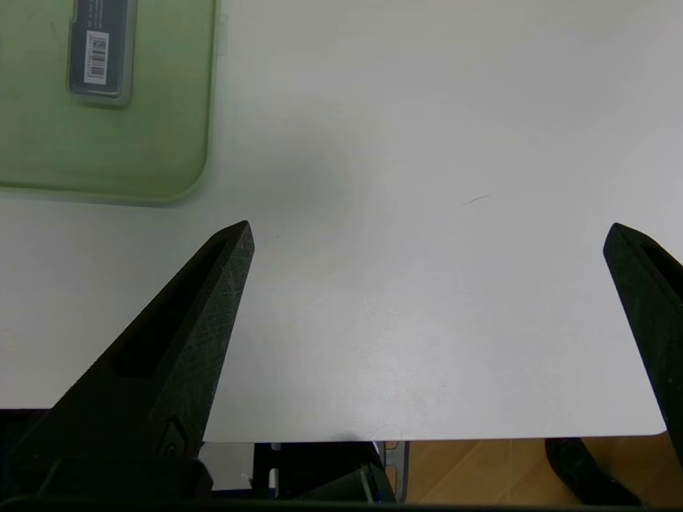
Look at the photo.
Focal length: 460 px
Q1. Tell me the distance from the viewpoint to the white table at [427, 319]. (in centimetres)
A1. 35.3 centimetres.

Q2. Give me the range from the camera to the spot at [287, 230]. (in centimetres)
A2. 34.4 centimetres.

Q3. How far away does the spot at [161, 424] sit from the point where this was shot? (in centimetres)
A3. 7.3 centimetres.

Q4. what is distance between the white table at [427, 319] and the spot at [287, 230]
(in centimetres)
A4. 12.6 centimetres.

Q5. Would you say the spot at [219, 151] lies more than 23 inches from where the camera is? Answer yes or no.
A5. No.

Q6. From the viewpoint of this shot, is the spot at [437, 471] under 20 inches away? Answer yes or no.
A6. No.

